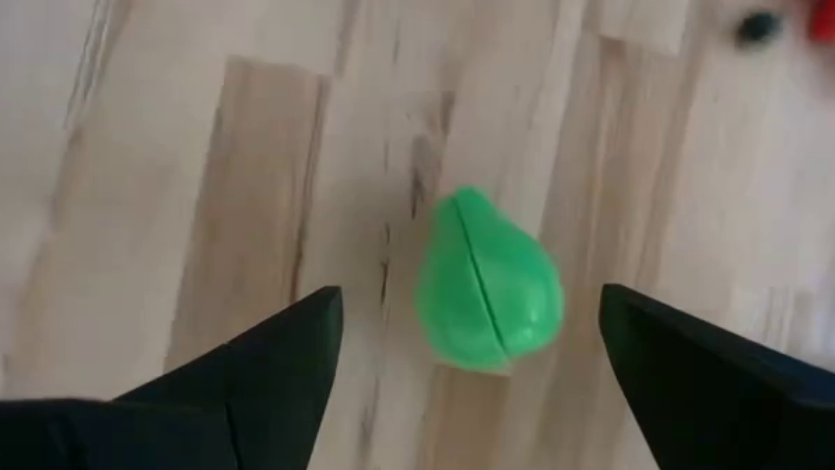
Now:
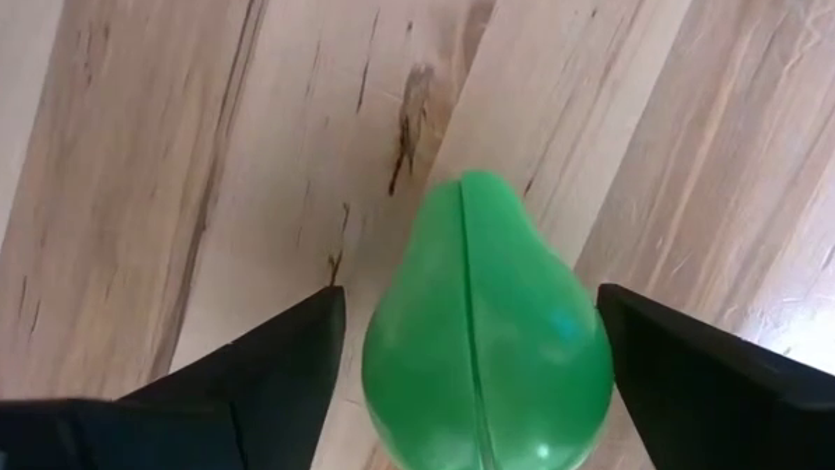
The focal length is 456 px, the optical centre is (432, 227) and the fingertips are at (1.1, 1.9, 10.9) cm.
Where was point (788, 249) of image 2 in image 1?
[672, 213]
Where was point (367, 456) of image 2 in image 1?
[427, 392]
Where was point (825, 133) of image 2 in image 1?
[673, 138]
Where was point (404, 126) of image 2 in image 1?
[415, 173]
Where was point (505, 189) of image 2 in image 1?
[482, 197]
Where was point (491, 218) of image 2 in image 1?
[476, 211]
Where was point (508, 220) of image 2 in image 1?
[486, 210]
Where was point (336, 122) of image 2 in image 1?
[373, 177]
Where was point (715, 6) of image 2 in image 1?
[586, 72]
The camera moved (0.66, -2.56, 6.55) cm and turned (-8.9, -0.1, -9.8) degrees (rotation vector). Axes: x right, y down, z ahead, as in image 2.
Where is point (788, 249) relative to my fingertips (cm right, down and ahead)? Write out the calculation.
Match in image 1: (672, 213)
Lens distortion: small
With the camera's turn undone = (672, 213) rotated by (8.9, 0.1, 9.8) degrees = (680, 183)
Shift in x = 680 - 788 = -108 px
Pixels from centre = 680 - 432 = 248 px
Depth = (focal length * move right - pixels from centre * move ahead) / shift = (456 * 0.66 - 248 * 6.55) / (-108) = (300.96 - 1624.4) / (-108) = -1323.44 / (-108) = 12.3 cm
Right of the camera ≈ 9.8 cm
Down from the camera ≈ 0.6 cm
From the fingertips = (right, down, depth) - fingertips = (9.8, 0.6, 12.3) - (1.1, 1.9, 10.9) = (8.7, -1.3, 1.4) cm
Between the fingers? no
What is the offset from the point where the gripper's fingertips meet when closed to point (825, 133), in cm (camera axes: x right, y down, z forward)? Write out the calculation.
Match in image 1: (673, 138)
Lens distortion: small
With the camera's turn undone = (673, 138) rotated by (8.9, 0.1, 9.8) degrees = (701, 107)
Shift in x = 701 - 825 = -124 px
Pixels from centre = 701 - 432 = 269 px
Depth = (focal length * move right - pixels from centre * move ahead) / shift = (456 * 0.66 - 269 * 6.55) / (-124) = (300.96 - 1761.95) / (-124) = -1460.99 / (-124) = 11.8 cm
Right of the camera = (x - centre x) * depth / focal length = (825 - 432) * 11.8 / 456 = 10.2 cm
Down from the camera = (y - centre y) * depth / focal length = (133 - 227) * 11.8 / 456 = -2.4 cm
From the fingertips = (right, down, depth) - fingertips = (10.2, -2.4, 11.8) - (1.1, 1.9, 10.9) = (9.1, -4.3, 0.9) cm
Between the fingers? no
